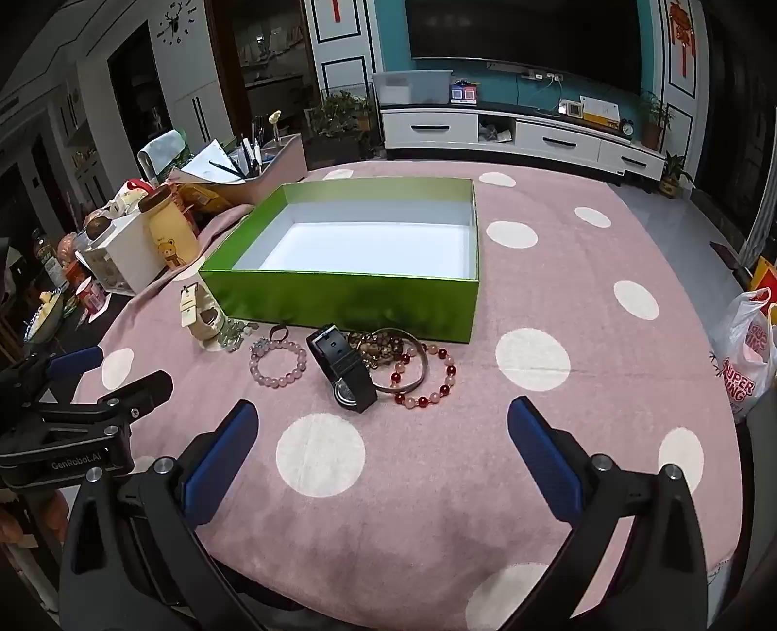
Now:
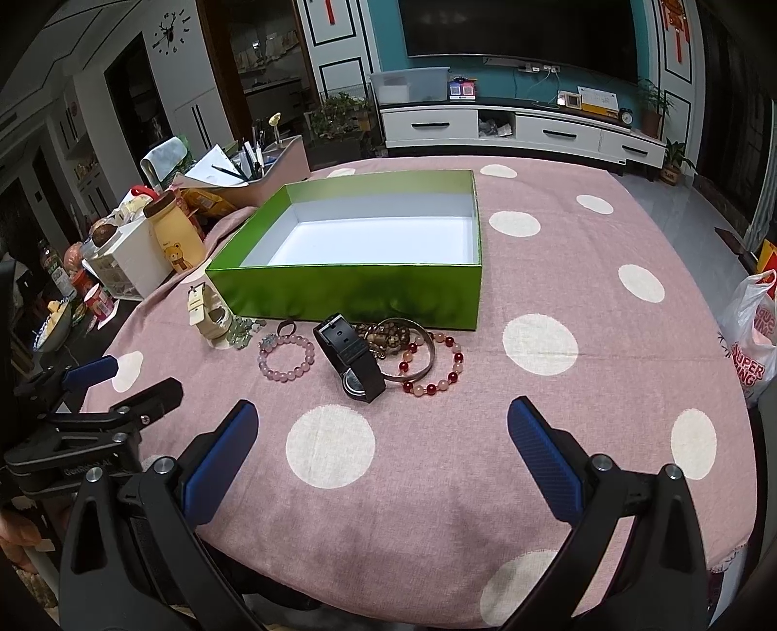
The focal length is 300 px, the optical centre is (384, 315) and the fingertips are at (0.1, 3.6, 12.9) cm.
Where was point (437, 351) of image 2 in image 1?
[429, 363]
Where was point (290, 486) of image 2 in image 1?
[280, 493]
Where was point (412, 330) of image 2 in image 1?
[405, 341]
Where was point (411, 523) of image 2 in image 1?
[399, 535]
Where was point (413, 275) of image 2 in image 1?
[409, 287]
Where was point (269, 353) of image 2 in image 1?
[260, 357]
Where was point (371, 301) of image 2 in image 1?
[365, 310]
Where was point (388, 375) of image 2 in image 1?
[380, 387]
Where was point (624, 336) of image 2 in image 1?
[616, 353]
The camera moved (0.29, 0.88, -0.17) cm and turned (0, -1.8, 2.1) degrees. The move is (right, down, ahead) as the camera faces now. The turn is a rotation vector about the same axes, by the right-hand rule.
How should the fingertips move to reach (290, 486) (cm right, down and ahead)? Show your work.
Same point in image 1: (280, 493)
Lens distortion: too large to triangulate
Depth ≈ 19.2 cm
Right of the camera ≈ -7.1 cm
Down from the camera ≈ 12.9 cm
Offset = (right, down, depth) - fingertips = (-7.1, 12.9, 19.2) - (0.1, 3.6, 12.9) = (-7.2, 9.3, 6.3) cm
Would the fingertips close on that exact spot? no
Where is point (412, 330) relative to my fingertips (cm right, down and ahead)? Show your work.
Same point in image 1: (405, 341)
Lens distortion: small
Corrected for the turn = (405, 341) rotated by (0, 1.8, -2.1) degrees = (415, 340)
Disparity in y = 340 - 330 = 10 px
Pixels from centre = 340 - 315 = 25 px
Depth = (focal length × move down - pixels from centre × move ahead) / disparity = (300 × 0.88 - 25 × (-0.17)) / 10 = (264 - (-4.25)) / 10 = 268.25 / 10 = 26.8 cm
Right of the camera = (x - centre x) × depth / focal length = (412 - 384) × 26.8 / 300 = 2.5 cm
Down from the camera = (y - centre y) × depth / focal length = (330 - 315) × 26.8 / 300 = 1.3 cm
Offset = (right, down, depth) - fingertips = (2.5, 1.3, 26.8) - (0.1, 3.6, 12.9) = (2.4, -2.3, 13.9) cm
Would the fingertips close on that exact spot? no
